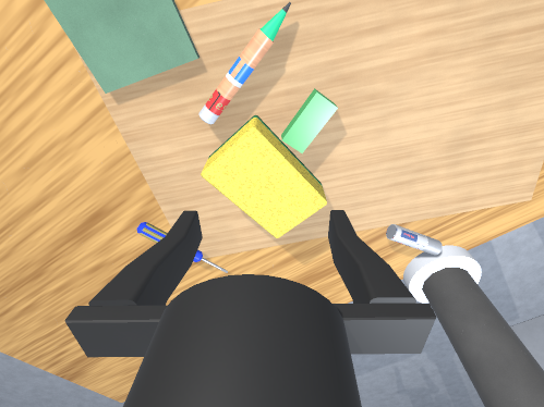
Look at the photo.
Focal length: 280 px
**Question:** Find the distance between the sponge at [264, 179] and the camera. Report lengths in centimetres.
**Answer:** About 24 cm.

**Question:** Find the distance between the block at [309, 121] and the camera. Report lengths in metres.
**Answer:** About 0.23 m.

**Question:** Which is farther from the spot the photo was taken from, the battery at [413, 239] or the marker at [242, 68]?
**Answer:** The battery.

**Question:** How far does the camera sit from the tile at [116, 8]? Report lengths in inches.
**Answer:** About 8 in.

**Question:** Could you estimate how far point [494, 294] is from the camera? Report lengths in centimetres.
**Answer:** About 167 cm.

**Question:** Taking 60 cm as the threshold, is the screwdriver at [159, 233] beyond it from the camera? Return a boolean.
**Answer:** False

